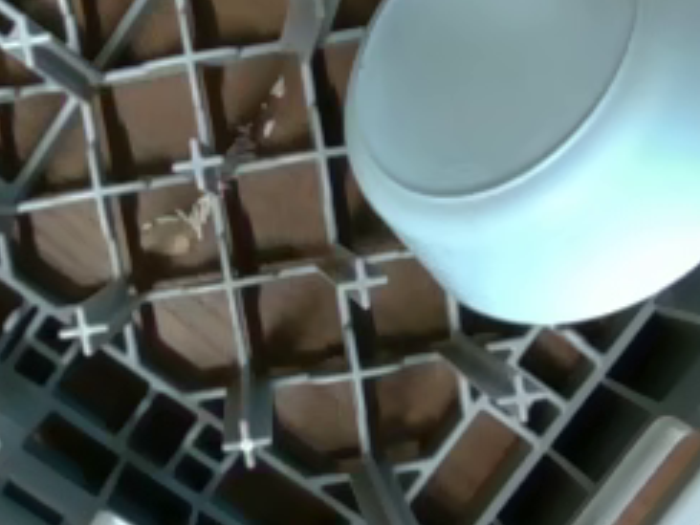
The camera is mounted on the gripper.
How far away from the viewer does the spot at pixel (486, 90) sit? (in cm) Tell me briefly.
The depth of the spot at pixel (486, 90) is 24.1 cm.
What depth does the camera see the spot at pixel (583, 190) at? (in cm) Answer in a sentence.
The camera is separated from the spot at pixel (583, 190) by 22.9 cm.
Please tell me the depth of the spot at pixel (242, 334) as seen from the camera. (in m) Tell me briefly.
The spot at pixel (242, 334) sits 0.330 m from the camera.
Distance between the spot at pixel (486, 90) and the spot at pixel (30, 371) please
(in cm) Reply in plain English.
Straight-line distance, the spot at pixel (486, 90) to the spot at pixel (30, 371): 18.6 cm.
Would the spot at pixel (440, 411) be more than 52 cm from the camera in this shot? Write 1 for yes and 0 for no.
0
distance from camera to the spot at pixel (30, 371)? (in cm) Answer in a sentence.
From the lens, the spot at pixel (30, 371) is about 32.1 cm away.
